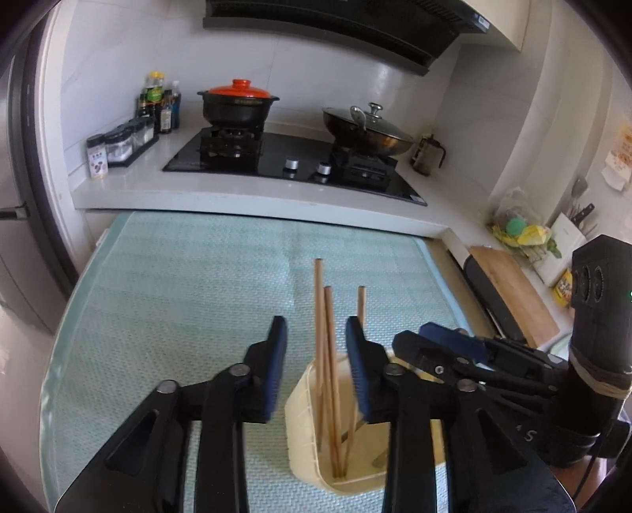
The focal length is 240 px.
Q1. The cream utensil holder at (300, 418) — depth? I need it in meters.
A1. around 0.184 m

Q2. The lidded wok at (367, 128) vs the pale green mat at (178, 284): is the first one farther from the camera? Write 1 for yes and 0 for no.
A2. 1

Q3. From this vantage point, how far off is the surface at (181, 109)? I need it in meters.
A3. around 0.739 m

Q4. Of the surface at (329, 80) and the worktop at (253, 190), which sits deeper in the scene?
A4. the surface at (329, 80)

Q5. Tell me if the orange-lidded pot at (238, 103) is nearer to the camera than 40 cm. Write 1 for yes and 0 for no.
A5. 0

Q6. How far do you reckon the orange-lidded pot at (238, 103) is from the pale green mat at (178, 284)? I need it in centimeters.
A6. around 49.3 cm

